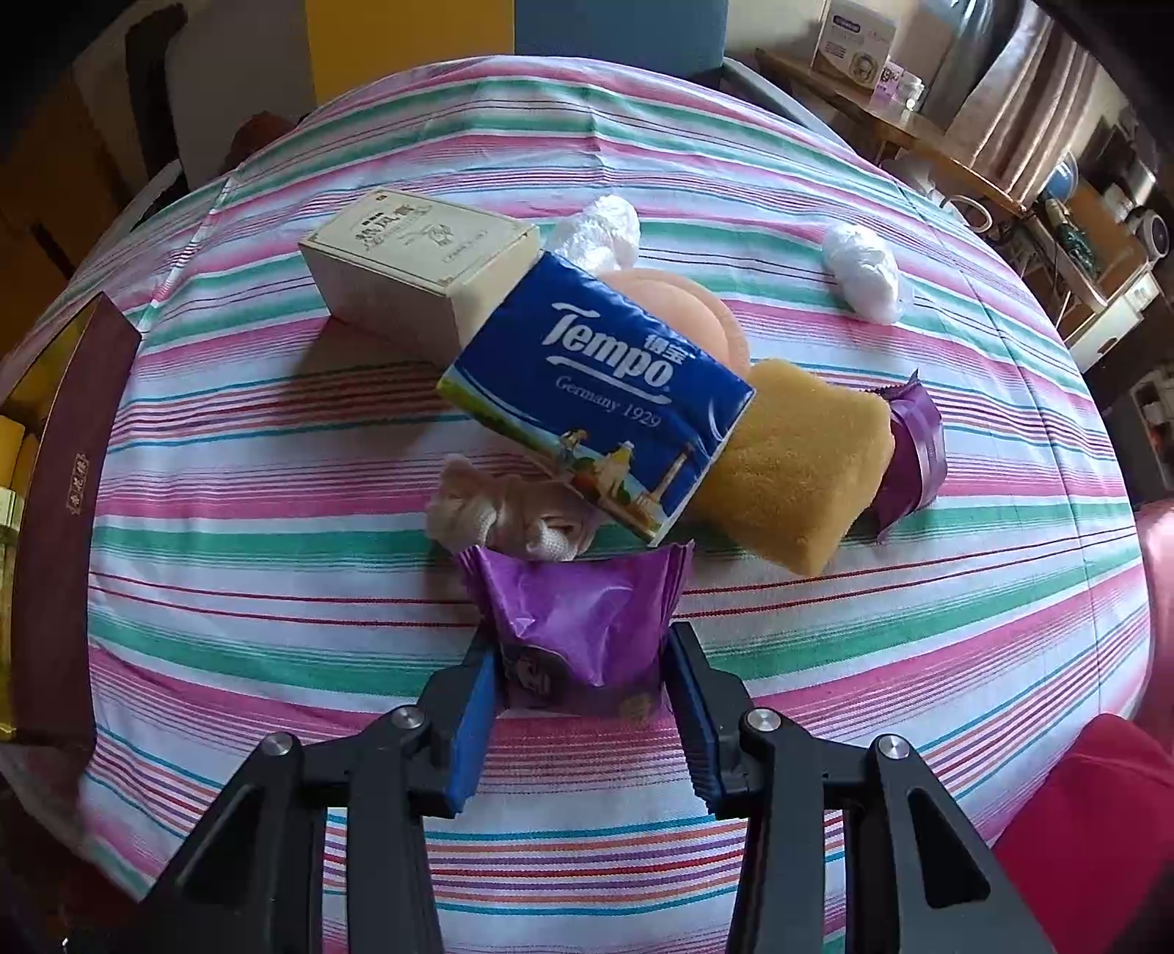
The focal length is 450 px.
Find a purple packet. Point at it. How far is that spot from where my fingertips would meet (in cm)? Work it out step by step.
Where the fingertips would meet: at (587, 637), depth ≈ 12.9 cm
Purple packet: at (580, 627), depth ≈ 10.1 cm
Ahead = object depth - fingertip depth = 10.1 - 12.9 = -2.8 cm
Right of the fingertips ≈ -0.2 cm
Down from the fingertips ≈ -1.0 cm
Straight-line distance = √(ahead² + right² + down²) = √((-2.8)² + (-0.2)² + (-1.0)²) = 3.0 cm
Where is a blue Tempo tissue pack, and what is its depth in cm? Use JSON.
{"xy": [617, 402], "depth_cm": 11.1}
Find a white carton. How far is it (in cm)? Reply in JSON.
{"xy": [417, 269], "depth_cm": 13.5}
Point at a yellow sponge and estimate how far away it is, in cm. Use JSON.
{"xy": [805, 459], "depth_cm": 12.9}
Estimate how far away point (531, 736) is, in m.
0.128
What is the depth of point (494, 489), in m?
0.133
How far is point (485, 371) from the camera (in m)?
0.114
